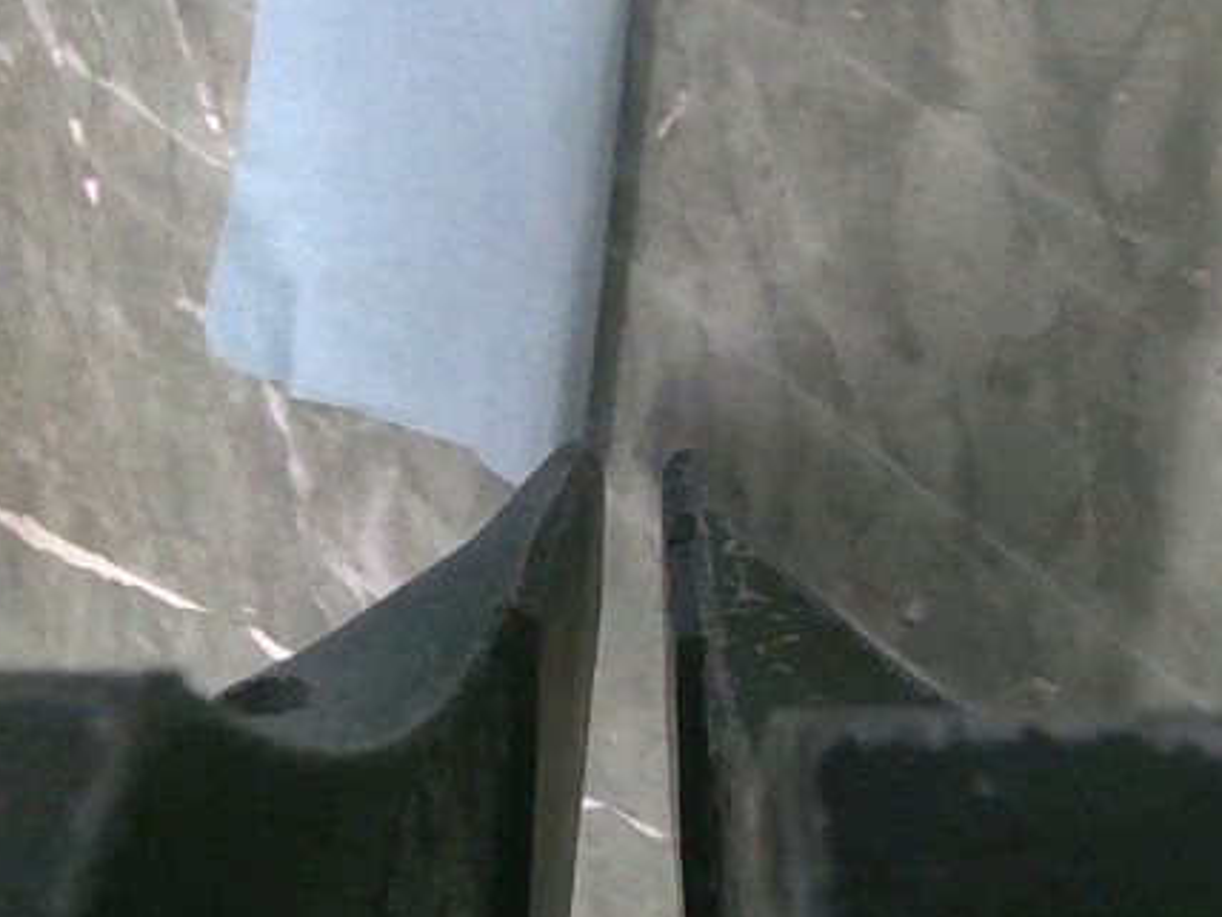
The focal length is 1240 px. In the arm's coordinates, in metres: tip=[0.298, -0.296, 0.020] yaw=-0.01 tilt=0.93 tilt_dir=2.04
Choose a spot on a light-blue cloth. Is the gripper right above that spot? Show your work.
Light-blue cloth: at (404, 298)
Spot straight below the gripper: (663, 453)
Error right in the image ≈ -0.040 m
Error up in the image ≈ 0.018 m
Image right, in the arm's axes = (cos(yaw), sin(yaw)) = (cos(-0.01), sin(-0.01)) = (1.000, -0.010)
Image up, in the arm's axes = (-sin(yaw), cos(yaw)) = (0.010, 1.000)
Move = error right × image right + error up × image up = -0.040 × (1.000, -0.010) + 0.018 × (0.010, 1.000) = (-0.040, 0.018) m
New position = tip + move = (0.298, -0.296) + (-0.040, 0.018) = (0.258, -0.278) m
Length of the move = √((-0.040)² + 0.018²) = 0.044 m
Lined up (within 0.02 m)? 0.044 ≥ 0.02, so no
